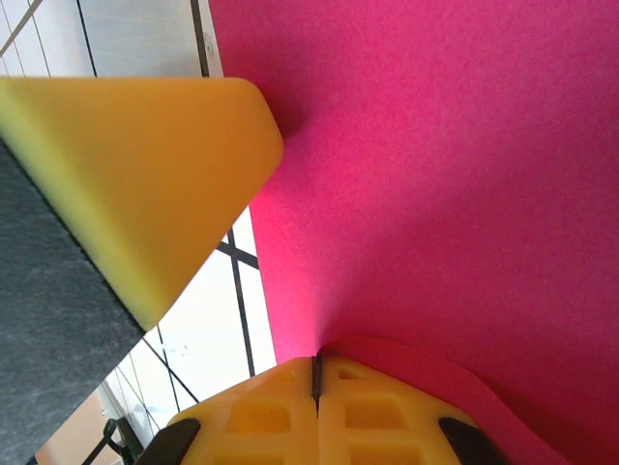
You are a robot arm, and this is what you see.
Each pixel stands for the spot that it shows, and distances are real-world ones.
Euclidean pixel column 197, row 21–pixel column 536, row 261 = 9.2 cm
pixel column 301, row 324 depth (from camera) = 9.9 cm
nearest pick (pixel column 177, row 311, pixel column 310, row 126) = pixel column 310, row 126
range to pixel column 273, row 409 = 7.1 cm
